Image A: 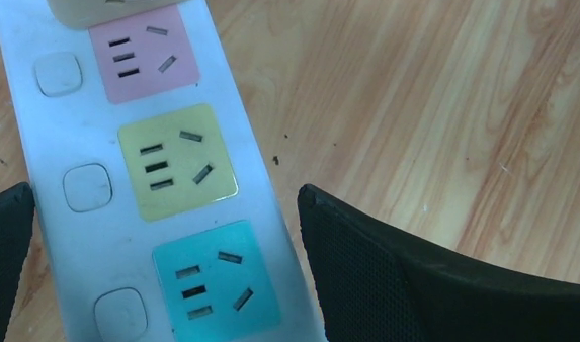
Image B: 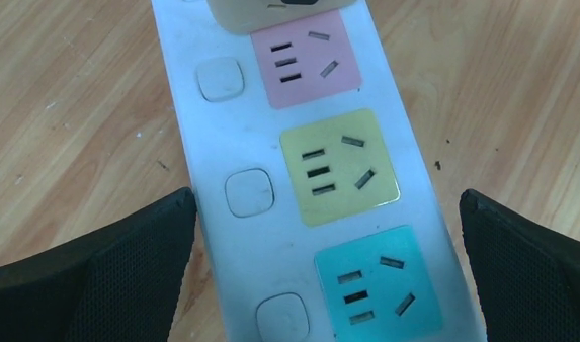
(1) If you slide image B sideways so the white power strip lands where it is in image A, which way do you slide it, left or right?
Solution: Left.
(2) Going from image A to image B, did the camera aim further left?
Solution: Yes.
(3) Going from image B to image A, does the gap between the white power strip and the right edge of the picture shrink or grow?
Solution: Grow.
